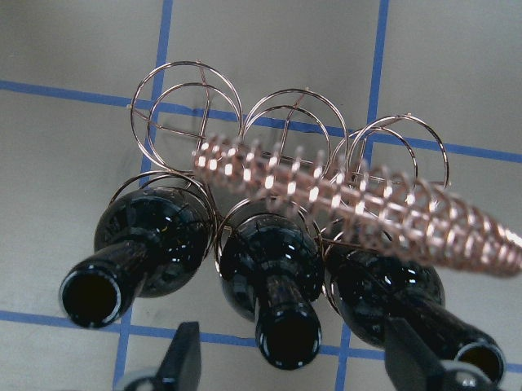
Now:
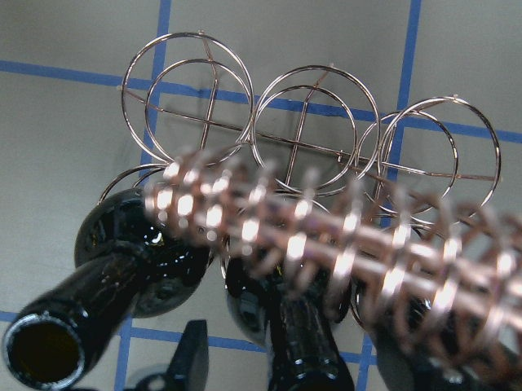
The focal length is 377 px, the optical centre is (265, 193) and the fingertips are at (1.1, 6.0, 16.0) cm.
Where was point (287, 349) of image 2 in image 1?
[269, 300]
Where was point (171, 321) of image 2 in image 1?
[167, 319]
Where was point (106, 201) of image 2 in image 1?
[117, 201]
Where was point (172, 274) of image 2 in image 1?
[176, 258]
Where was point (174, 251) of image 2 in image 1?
[178, 240]
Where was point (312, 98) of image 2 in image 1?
[292, 116]
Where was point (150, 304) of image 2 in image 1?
[155, 284]
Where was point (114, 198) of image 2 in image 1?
[124, 198]
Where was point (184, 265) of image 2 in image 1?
[186, 253]
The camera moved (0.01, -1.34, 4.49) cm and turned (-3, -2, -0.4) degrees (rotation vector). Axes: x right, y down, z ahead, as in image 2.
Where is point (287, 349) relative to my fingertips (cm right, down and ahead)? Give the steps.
Match in image 1: (269, 300)
Lens distortion: small
Corrected for the turn = (269, 300) rotated by (3, 2, 0.4) degrees = (281, 279)
Parallax in y = 279 − 349 = -70 px
Pixels from centre = 279 − 193 = 86 px
Depth = (focal length × move down − pixels from centre × move ahead) / parallax = (377 × (-1.34) − 86 × 4.49) / (-70) = (-505.18 − 386.14) / (-70) = -891.32 / (-70) = 12.7 cm
Right of the camera = (x − centre x) × depth / focal length = (287 − 265) × 12.7 / 377 = 0.7 cm
Down from the camera = (y − centre y) × depth / focal length = (349 − 193) × 12.7 / 377 = 5.3 cm
From the fingertips = (right, down, depth) − fingertips = (0.7, 5.3, 12.7) − (1.1, 6.0, 16.0) = (-0.4, -0.7, -3.3) cm
If I closed now, would that point be between the fingertips? maybe
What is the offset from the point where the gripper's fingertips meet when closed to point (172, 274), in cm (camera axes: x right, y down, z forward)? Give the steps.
Match in image 1: (176, 258)
Lens distortion: small
Corrected for the turn = (176, 258) rotated by (3, 2, 0.4) degrees = (190, 237)
Parallax in y = 237 − 274 = -37 px
Pixels from centre = 237 − 193 = 44 px
Depth = (focal length × move down − pixels from centre × move ahead) / parallax = (377 × (-1.34) − 44 × 4.49) / (-37) = (-505.18 − 197.56) / (-37) = -702.74 / (-37) = 19.0 cm
Right of the camera = (x − centre x) × depth / focal length = (172 − 265) × 19.0 / 377 = -4.7 cm
Down from the camera = (y − centre y) × depth / focal length = (274 − 193) × 19.0 / 377 = 4.1 cm
From the fingertips = (right, down, depth) − fingertips = (-4.7, 4.1, 19.0) − (1.1, 6.0, 16.0) = (-5.8, -1.9, 3.0) cm
If I closed now, would that point be between the fingertips? no
